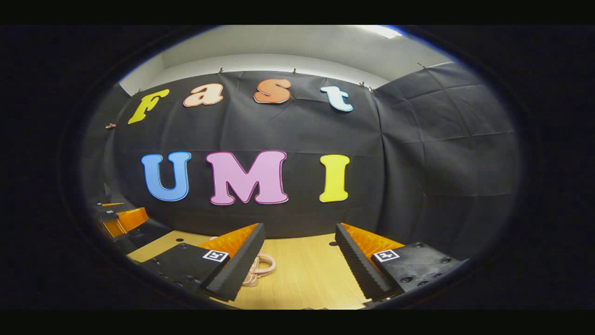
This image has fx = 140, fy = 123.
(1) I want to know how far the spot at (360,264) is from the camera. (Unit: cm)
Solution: 7 cm
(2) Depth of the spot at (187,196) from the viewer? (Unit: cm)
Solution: 54 cm
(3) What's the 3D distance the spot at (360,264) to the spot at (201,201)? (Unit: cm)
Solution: 72 cm
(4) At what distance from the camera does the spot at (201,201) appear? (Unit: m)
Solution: 0.57 m
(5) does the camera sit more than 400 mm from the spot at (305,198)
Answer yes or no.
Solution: Yes
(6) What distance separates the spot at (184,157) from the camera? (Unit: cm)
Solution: 52 cm
